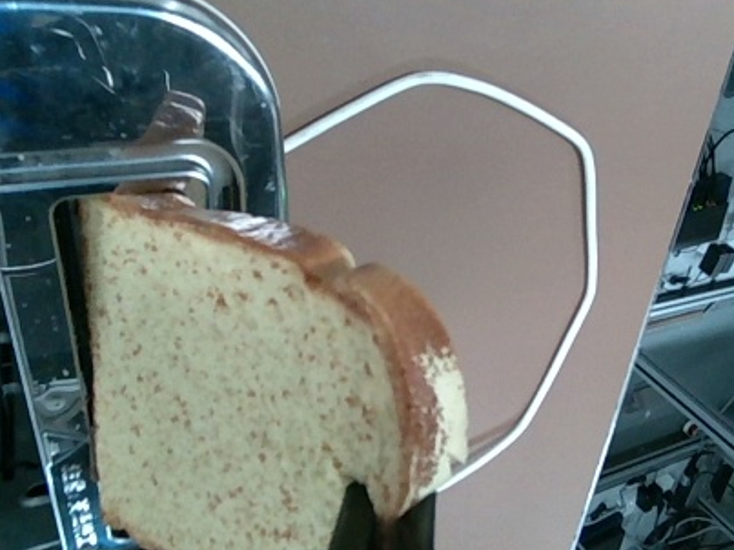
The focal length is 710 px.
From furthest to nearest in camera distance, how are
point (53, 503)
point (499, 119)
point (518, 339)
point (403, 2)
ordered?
point (518, 339), point (499, 119), point (403, 2), point (53, 503)

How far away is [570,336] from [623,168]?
0.502 feet

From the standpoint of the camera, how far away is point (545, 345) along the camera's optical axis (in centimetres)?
59.8

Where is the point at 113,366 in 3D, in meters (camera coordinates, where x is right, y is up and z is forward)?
(-0.072, -0.026, 0.210)

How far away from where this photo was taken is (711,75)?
0.522 m

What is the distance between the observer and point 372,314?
0.458 feet

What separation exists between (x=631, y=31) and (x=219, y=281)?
0.411 metres

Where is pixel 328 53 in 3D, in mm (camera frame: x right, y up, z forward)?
(-21, 125, 400)

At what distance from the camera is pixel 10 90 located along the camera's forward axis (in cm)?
18.1

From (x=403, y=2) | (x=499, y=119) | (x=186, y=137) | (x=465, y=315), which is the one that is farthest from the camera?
(x=465, y=315)

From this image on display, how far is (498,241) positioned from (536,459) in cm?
26.8

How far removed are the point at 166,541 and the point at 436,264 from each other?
0.326m

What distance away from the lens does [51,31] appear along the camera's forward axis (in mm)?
179

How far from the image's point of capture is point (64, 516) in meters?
0.254

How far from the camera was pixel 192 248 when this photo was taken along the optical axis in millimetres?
175

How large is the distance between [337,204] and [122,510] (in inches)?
10.23

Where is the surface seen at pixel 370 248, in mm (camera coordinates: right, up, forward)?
(3, 18, 476)

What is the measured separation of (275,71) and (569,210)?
0.836 ft

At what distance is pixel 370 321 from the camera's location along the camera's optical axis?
0.456 feet

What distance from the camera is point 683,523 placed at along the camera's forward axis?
7.777 feet

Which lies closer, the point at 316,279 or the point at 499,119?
the point at 316,279

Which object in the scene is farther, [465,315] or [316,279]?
[465,315]

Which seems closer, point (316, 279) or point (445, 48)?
point (316, 279)
